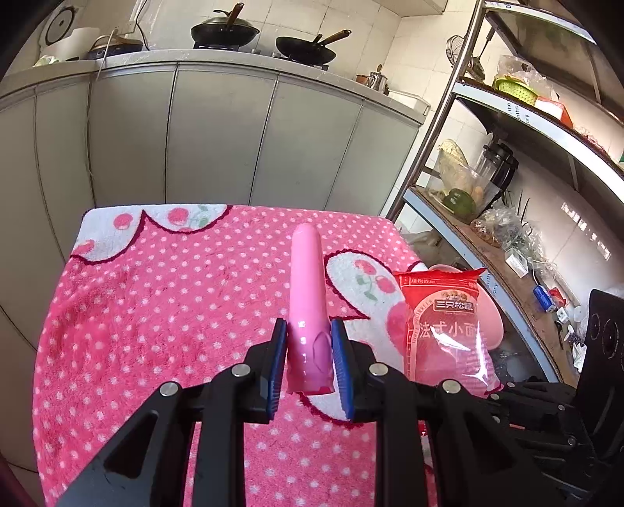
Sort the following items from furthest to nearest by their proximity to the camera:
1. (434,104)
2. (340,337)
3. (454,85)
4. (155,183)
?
(434,104) > (155,183) > (454,85) > (340,337)

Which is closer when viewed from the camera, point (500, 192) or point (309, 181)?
point (500, 192)

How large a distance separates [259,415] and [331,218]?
346mm

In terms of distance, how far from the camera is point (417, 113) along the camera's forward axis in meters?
0.952

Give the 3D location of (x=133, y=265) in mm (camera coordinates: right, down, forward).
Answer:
(-191, 0, 210)

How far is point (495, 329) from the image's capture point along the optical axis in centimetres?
38.9

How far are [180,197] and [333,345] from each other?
1055 mm

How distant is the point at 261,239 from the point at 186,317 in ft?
0.483

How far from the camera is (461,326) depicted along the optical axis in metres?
0.131

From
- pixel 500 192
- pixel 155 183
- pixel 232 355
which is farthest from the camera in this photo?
pixel 155 183

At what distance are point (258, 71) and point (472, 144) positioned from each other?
0.922 metres

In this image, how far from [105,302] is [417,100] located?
52.88 inches

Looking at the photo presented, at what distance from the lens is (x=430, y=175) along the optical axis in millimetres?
634

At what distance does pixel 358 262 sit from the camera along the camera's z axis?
1.103 ft

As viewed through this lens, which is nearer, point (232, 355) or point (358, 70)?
point (232, 355)

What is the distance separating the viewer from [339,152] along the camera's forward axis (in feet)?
3.350

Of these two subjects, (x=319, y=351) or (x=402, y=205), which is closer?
(x=319, y=351)

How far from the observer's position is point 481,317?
451 mm

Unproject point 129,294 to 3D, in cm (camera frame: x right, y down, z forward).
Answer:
(-17.8, 2.9, 18.8)

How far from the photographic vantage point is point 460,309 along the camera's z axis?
0.447 feet

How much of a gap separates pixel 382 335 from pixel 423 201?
0.518 metres

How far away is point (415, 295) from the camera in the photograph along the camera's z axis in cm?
15.5

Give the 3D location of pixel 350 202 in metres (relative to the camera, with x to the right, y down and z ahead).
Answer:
(0.217, -0.342, 1.260)
